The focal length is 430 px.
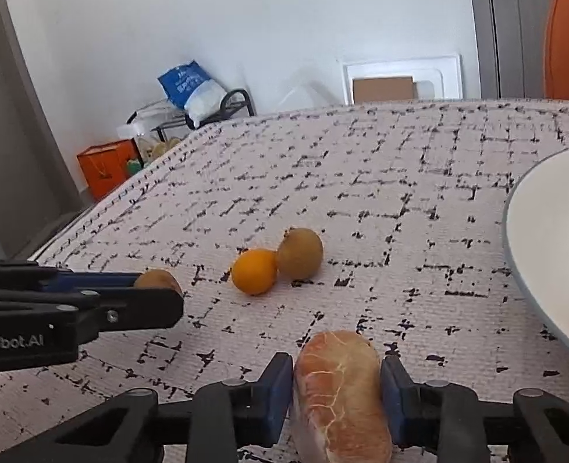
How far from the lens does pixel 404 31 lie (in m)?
1.485

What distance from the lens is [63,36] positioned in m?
2.165

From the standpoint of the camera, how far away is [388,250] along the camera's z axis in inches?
9.34

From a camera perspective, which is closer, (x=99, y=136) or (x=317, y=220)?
(x=317, y=220)

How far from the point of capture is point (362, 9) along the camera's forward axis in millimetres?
1507

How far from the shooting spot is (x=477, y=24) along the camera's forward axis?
1333mm

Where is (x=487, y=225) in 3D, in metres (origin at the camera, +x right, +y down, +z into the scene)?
(0.114, -0.004, 0.227)

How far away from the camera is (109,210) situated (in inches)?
16.14

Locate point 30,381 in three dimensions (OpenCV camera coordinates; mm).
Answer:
(-160, 87, 224)

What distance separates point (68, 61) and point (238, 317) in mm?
2641

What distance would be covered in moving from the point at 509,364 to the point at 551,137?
0.231 m

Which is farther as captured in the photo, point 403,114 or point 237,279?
point 403,114

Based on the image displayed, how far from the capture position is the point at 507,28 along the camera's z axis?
4.227ft

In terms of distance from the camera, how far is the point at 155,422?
0.083 m

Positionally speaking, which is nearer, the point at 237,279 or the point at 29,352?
the point at 29,352

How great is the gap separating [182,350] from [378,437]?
13.4cm

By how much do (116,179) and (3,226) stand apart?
31.04 inches

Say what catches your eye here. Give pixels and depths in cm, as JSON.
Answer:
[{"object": "white bowl", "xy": [560, 190], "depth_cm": 19.6}, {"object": "peeled citrus segment", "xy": [342, 405], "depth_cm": 11.3}]
